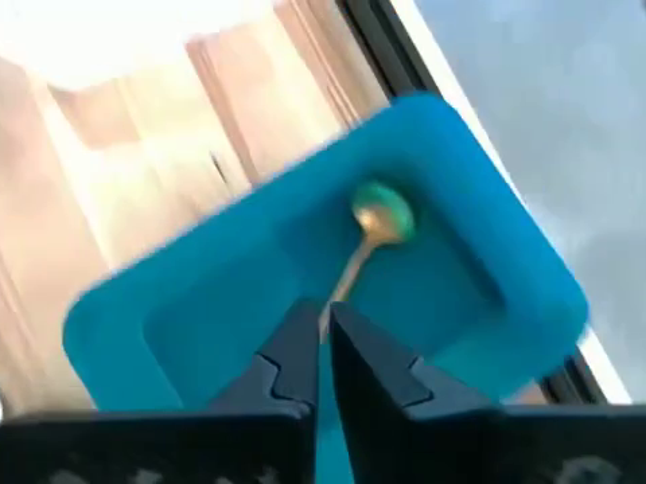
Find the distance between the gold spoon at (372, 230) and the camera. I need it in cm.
The depth is 23.2 cm.
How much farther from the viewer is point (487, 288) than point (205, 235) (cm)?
By about 5.3 cm.
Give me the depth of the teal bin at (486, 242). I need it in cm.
Roughly 22.7 cm from the viewpoint.
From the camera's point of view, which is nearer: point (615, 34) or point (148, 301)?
Point (148, 301) is closer to the camera.
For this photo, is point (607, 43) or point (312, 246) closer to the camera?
Point (312, 246) is closest.
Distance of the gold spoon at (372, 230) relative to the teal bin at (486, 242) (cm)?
Around 5.7 cm, point to point.
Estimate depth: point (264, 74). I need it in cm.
Somewhere near 25.0 cm.
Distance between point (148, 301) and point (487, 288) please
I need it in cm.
Close to 17.7 cm.
